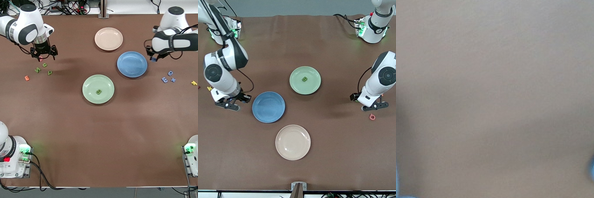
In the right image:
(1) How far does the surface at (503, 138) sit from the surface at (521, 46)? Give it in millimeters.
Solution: roughly 69 mm
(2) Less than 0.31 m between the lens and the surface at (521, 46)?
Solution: Yep.
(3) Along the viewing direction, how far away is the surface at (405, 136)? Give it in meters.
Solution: 0.245 m or so.
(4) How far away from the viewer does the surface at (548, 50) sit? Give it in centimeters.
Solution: Estimated at 25.6 cm.
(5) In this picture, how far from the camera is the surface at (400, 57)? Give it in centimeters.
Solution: The depth is 23.6 cm.
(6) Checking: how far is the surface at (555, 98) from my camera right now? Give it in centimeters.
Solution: Close to 26.2 cm.
